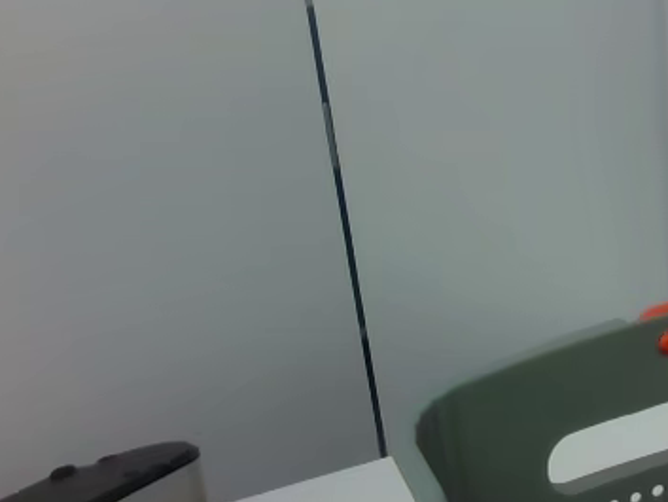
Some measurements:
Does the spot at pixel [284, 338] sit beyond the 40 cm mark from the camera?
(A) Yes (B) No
A
